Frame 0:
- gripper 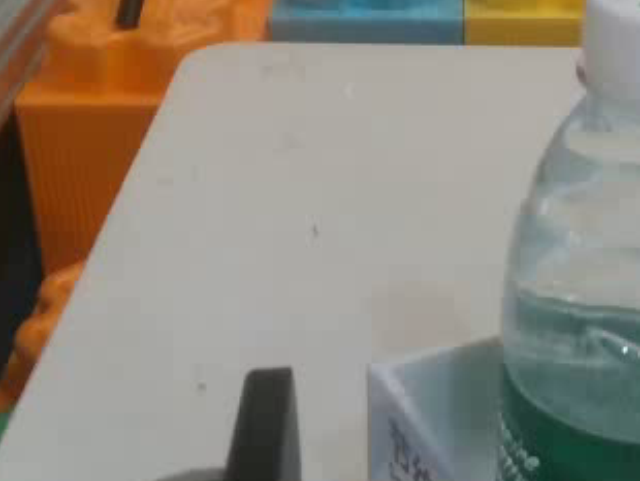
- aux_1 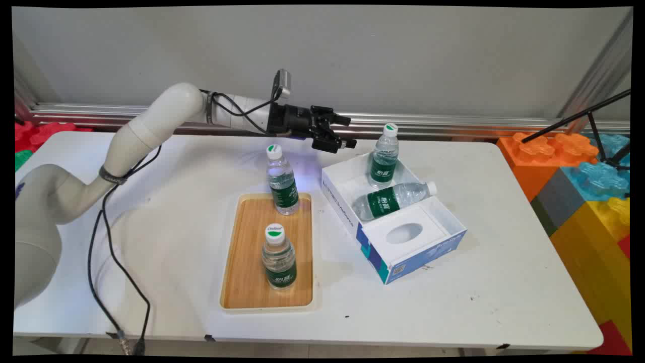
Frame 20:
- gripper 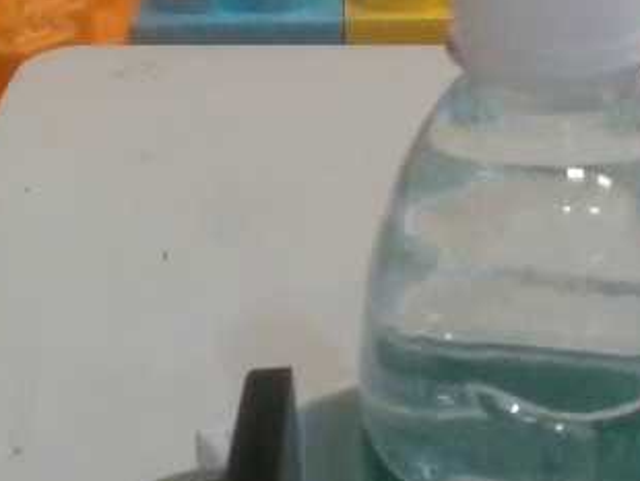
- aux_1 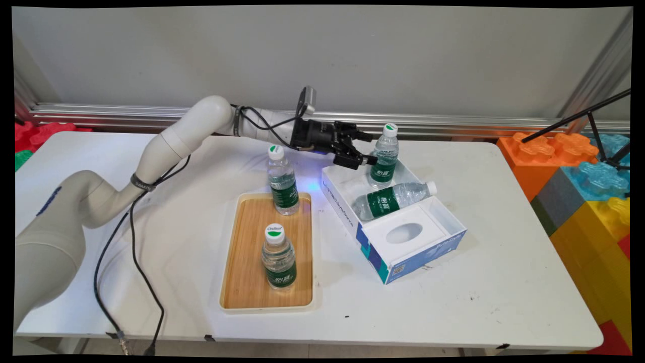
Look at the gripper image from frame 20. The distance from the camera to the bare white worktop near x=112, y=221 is 462 millimeters.
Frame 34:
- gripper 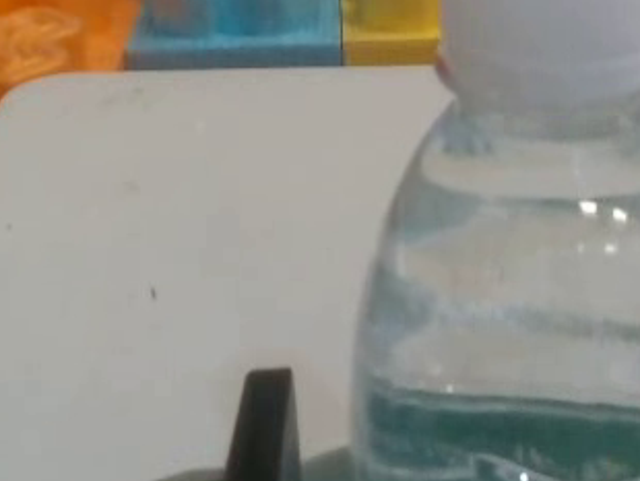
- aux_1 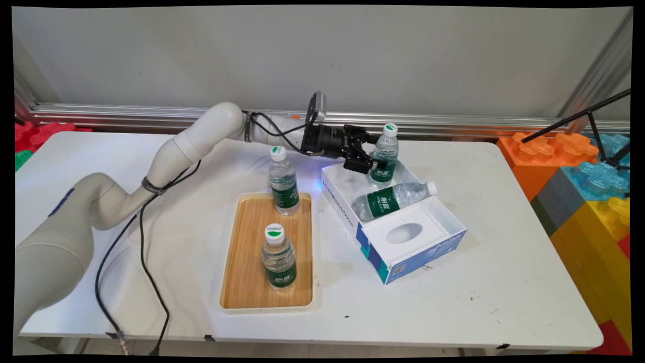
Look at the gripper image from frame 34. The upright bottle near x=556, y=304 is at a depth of 171 millimeters.
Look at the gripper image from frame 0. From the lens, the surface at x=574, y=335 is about 259 millimeters away.
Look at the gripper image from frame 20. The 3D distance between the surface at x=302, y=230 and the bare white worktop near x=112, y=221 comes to 70 millimeters.
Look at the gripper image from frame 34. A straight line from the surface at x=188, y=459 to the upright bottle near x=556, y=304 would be 198 millimeters long.
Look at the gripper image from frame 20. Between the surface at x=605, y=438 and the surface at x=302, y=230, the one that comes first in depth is the surface at x=605, y=438.
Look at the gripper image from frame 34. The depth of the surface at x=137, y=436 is 359 millimeters.
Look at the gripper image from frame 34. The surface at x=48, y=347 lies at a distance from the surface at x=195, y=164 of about 126 millimeters.
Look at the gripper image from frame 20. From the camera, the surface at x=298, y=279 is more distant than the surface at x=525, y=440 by 233 millimeters.
